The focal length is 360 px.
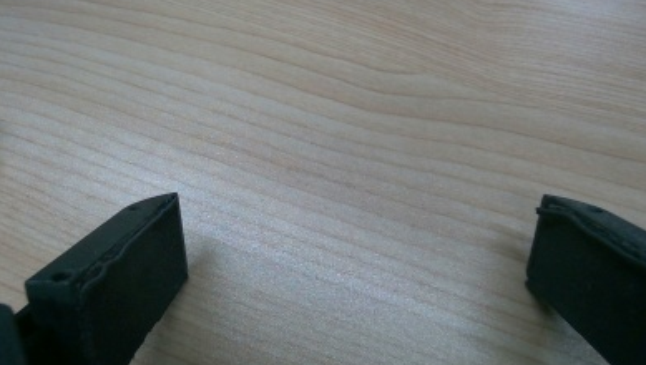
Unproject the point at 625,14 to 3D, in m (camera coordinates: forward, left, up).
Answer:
(0.140, -0.118, 0.066)

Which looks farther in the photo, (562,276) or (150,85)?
(150,85)

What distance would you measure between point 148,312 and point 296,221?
4.5 cm

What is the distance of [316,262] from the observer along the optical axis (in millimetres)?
98

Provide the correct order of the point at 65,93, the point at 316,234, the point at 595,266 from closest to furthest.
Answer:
1. the point at 595,266
2. the point at 316,234
3. the point at 65,93

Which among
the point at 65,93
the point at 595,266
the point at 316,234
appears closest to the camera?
the point at 595,266

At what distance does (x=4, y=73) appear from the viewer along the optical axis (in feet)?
0.43

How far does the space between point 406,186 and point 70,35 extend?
13.9 cm

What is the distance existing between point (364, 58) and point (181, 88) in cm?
6.6

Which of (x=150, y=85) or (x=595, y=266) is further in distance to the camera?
(x=150, y=85)

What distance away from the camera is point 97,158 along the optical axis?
113 millimetres

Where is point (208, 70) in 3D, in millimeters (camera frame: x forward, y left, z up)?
(129, 41, 40)

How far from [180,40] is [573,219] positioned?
0.448 feet

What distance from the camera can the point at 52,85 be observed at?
0.417 ft

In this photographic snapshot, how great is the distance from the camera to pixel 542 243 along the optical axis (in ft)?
0.25

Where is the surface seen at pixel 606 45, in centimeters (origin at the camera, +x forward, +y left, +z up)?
(13.3, -10.5, 5.1)

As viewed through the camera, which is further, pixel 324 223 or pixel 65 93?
pixel 65 93

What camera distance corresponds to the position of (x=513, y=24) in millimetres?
138

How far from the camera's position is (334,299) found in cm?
9.3

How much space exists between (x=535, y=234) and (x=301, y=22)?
0.11 metres

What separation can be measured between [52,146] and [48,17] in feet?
0.21

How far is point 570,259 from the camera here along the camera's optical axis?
7.0 centimetres

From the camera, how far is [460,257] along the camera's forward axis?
9.8cm
